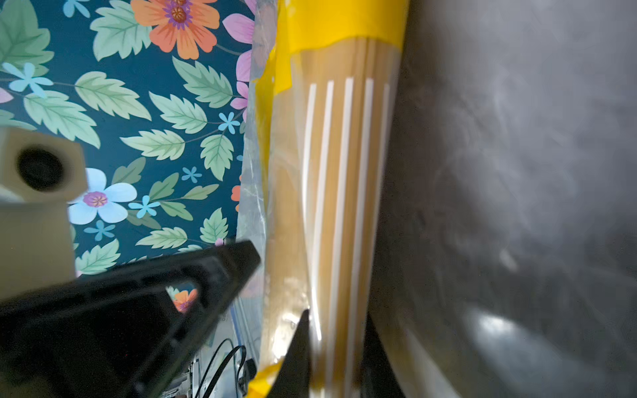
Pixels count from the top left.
The camera sees the surface at (96, 117) at a depth of 28.1 centimetres.
Seen from the camera, the surface at (537, 104) lies at a depth of 6.1 centimetres.
The scene depth at the surface at (98, 142) is 29.3 centimetres.
Along the camera's viewing axis, the surface at (500, 288) is 7.0 centimetres out.
The estimated depth of the surface at (513, 342) from the camera is 6.8 centimetres.
In this image, the depth of the surface at (537, 33) is roughly 6.0 centimetres.
